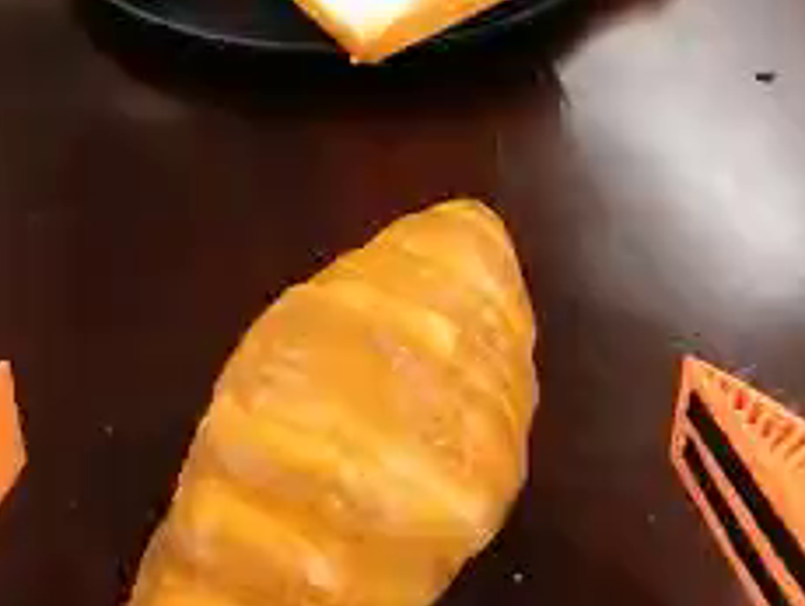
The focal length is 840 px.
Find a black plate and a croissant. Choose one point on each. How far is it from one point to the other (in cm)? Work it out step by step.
Black plate: at (211, 5), depth ~ 31.7 cm
Croissant: at (358, 453), depth ~ 16.1 cm
Offset across the image ~ 13.4 cm
Depth offset = 31.7 - 16.1 = 15.6 cm
Distance = sqrt(offset across the image**2 + depth offset**2) = sqrt(13.4**2 + 15.6**2) = 20.6 cm
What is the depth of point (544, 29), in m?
0.321
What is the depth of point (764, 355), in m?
0.222
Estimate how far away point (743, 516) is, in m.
0.150
